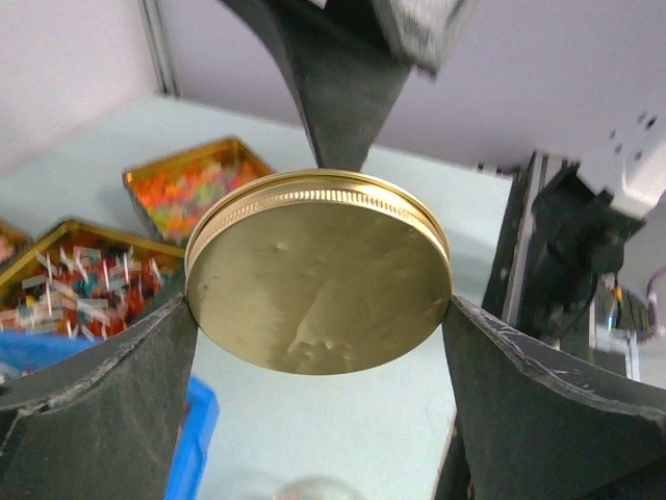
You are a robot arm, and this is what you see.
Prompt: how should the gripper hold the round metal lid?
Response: by its rim, level, without squeezing hard

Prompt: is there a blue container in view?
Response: Yes, there's a blue one at the lower left.

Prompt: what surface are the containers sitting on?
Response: They're on a plain, pale tabletop.

Prompt: Say whether the surface at (144, 60) sits closer to the lens than the surface at (325, 291) does.
Response: no

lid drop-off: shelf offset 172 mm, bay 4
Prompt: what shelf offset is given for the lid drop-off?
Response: 172 mm

Prompt: Checking: how far is the lid located at (316, 273) from my camera right now? I need it in centimetres. Number only.
Response: 13

